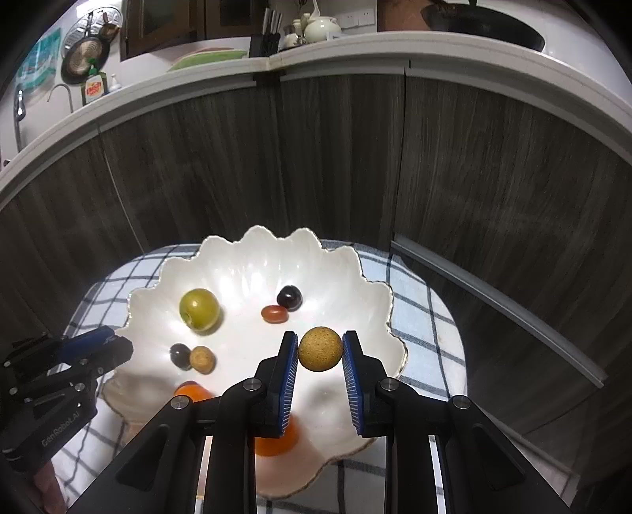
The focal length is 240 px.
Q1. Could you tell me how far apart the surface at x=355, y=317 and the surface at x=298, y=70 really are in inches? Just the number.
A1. 21.0

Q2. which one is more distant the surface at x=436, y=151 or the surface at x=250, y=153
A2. surface at x=250, y=153

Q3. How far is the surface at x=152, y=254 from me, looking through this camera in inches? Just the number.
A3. 15.1

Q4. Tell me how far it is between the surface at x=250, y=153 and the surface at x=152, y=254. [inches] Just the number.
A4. 14.3

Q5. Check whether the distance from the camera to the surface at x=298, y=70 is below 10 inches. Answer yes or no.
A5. no

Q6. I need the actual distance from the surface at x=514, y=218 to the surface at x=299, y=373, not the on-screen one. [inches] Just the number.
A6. 14.0

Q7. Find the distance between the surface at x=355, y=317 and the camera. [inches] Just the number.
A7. 9.1

